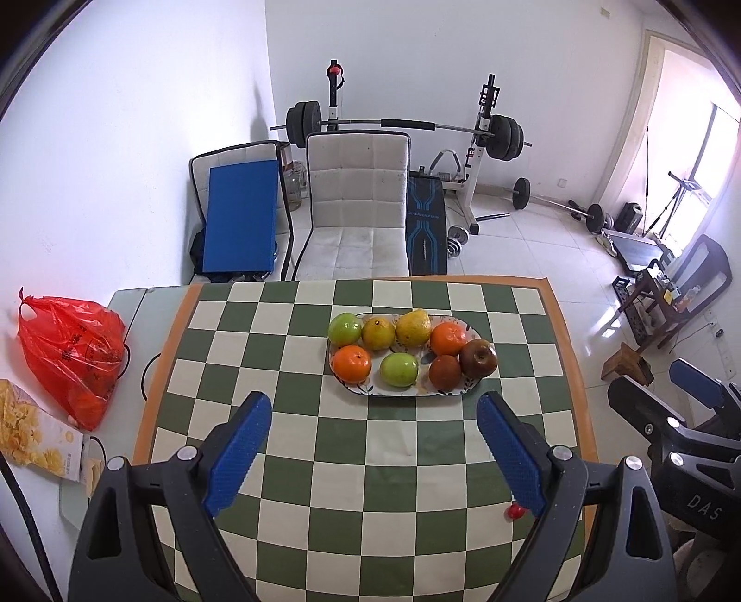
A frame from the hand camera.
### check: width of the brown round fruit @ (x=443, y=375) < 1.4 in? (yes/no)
no

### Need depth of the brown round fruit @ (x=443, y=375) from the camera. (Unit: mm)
around 420 mm

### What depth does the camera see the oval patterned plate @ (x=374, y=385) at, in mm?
around 452 mm

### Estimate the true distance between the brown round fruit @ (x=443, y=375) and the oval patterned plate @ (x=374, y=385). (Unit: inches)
around 4.5 in

